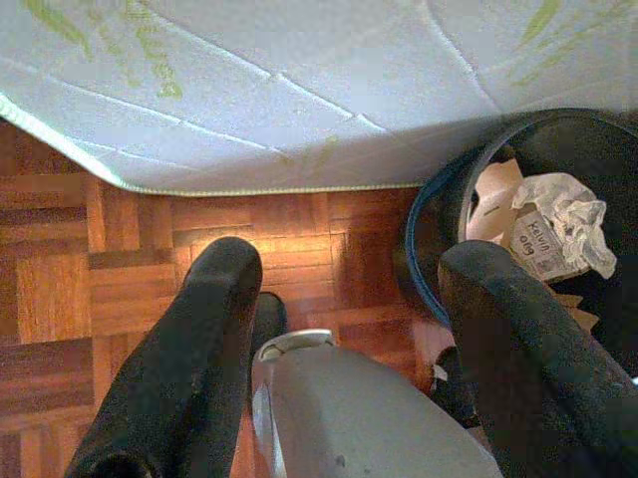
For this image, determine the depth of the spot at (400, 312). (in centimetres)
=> I'd say 66.1 cm.
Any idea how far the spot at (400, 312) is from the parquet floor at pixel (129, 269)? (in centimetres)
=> Around 42.3 cm, point to point.
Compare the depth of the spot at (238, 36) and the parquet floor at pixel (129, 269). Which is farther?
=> It's the parquet floor at pixel (129, 269).
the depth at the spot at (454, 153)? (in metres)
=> Roughly 0.518 m from the viewpoint.
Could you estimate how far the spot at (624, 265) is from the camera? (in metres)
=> Depth: 0.505 m.
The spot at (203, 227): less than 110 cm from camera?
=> yes
